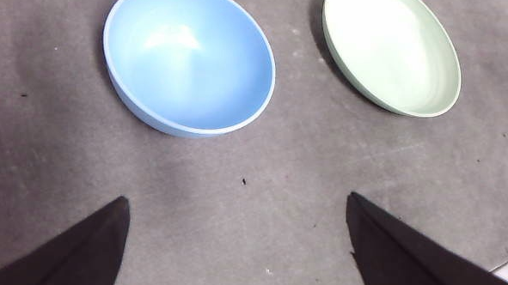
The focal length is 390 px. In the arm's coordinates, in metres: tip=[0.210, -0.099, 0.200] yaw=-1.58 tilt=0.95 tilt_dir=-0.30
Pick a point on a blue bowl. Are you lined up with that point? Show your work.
Blue bowl: pixel (190, 56)
Where the gripper would land, going straight down: (142, 280)
Offset right in the image ≈ 0.017 m
Offset up in the image ≈ 0.190 m
Image right, in the arm's axes = (cos(yaw), sin(yaw)) = (cos(-1.58), sin(-1.58)) = (-0.009, -1.000)
Image up, in the arm's axes = (-sin(yaw), cos(yaw)) = (1.000, -0.009)
Move = offset right · image right + offset up · image up = 0.017 · (-0.009, -1.000) + 0.190 · (1.000, -0.009) = (0.190, -0.019) m
New position = tip + move = (0.210, -0.099) + (0.190, -0.019) = (0.400, -0.118) m
Distance to move = √(0.190² + (-0.019)²) = 0.191 m
Lined up (within 0.02 m)? 0.191 ≥ 0.02, so no
